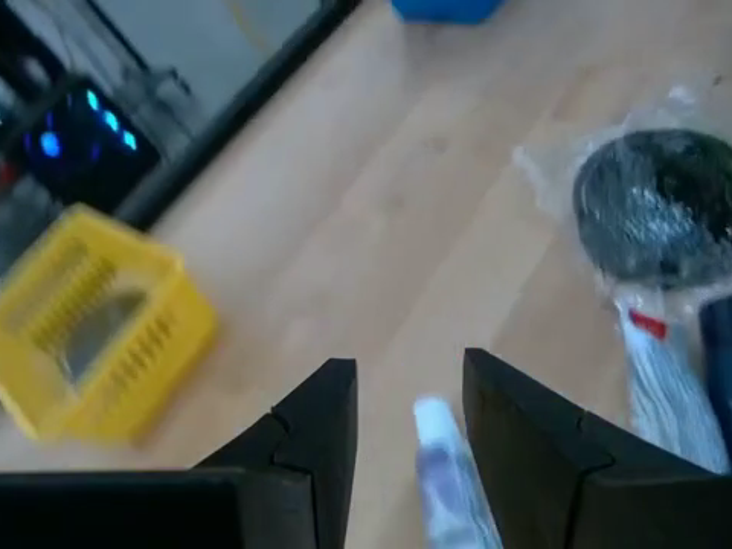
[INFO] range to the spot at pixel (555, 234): 10.0in
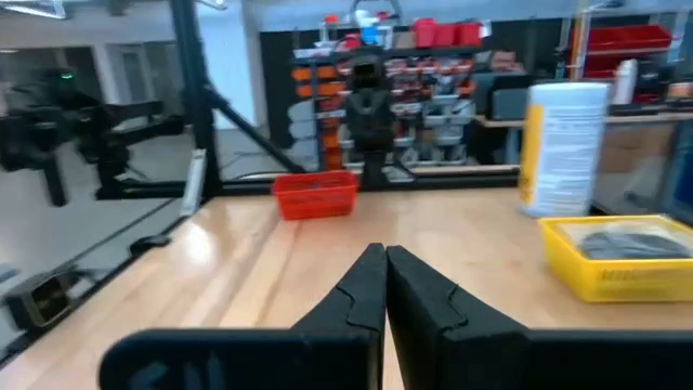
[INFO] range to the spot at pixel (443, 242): 19.1in
